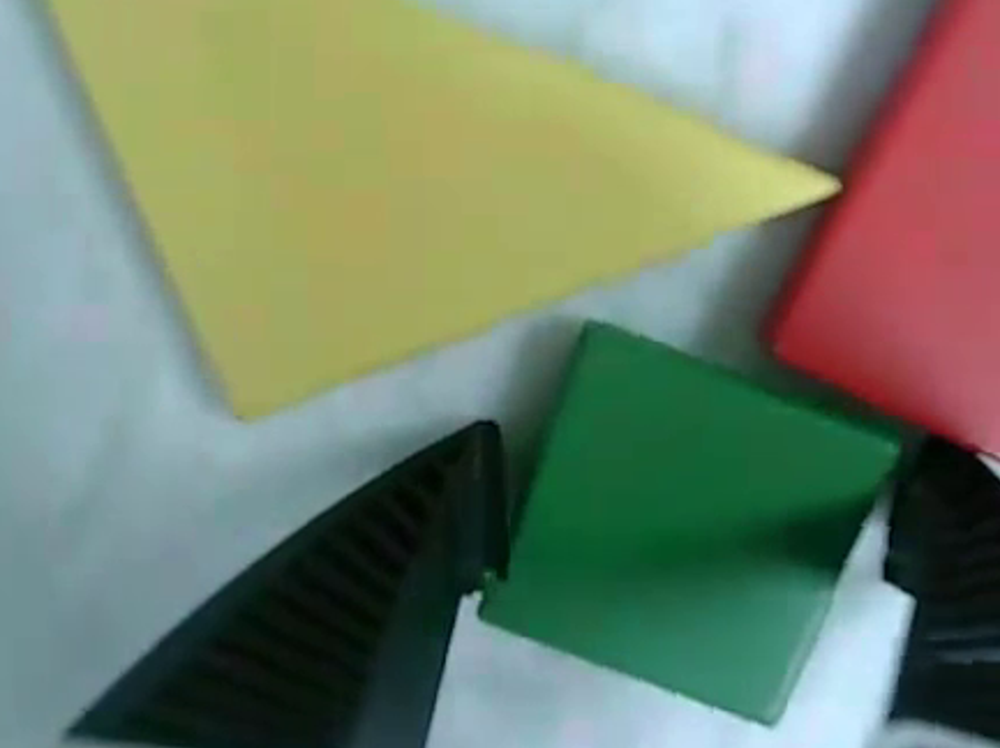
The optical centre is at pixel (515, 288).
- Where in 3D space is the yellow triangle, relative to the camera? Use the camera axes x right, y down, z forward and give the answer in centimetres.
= -1.7, -1.1, 12.2
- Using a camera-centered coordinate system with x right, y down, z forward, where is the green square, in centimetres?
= 1.9, 2.9, 11.8
